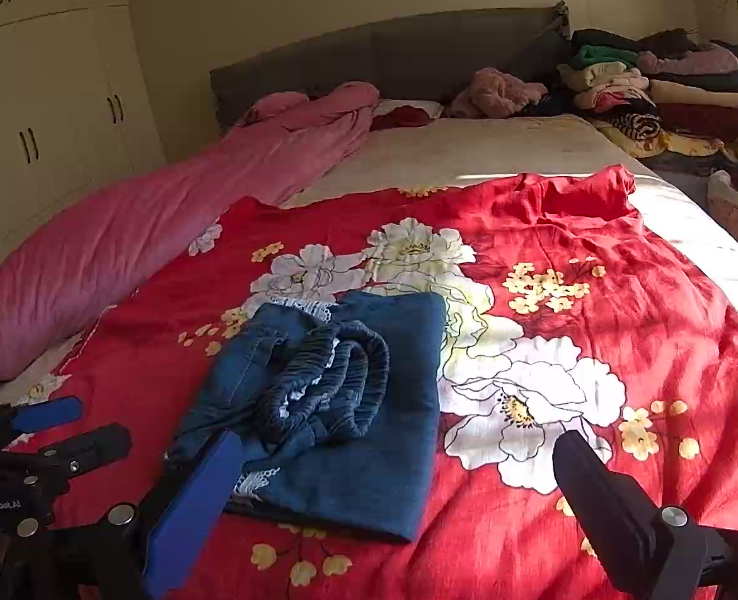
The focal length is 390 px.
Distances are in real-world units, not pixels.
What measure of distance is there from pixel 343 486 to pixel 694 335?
320 millimetres

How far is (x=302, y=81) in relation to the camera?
1.963 meters

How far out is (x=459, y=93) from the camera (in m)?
1.757

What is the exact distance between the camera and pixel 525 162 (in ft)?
2.806

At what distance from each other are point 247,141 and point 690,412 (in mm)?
1331

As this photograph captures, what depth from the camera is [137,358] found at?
0.441m

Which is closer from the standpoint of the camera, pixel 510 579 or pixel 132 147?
pixel 510 579

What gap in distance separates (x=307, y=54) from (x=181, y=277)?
1.943m

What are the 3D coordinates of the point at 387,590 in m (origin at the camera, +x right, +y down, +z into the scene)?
(0.007, 0.162, 0.173)

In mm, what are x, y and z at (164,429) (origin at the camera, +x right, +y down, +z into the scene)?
(-198, 119, 318)

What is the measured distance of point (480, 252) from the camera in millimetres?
466

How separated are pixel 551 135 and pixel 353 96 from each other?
917 millimetres

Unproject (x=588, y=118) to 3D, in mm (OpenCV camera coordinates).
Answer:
(940, -818, 1371)

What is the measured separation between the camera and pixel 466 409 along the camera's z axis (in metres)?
0.268

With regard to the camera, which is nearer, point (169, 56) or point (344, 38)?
point (344, 38)

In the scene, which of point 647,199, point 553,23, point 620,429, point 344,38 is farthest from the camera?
point 344,38

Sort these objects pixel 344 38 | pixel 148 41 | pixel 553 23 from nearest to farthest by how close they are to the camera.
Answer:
pixel 553 23
pixel 344 38
pixel 148 41

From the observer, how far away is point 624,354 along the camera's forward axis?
26.3cm

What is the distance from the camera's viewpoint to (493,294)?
389 millimetres

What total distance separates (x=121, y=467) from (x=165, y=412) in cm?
7.5

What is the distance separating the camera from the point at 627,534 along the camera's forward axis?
0.186ft

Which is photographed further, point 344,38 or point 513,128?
point 344,38

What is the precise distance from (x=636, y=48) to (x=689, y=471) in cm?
190.1
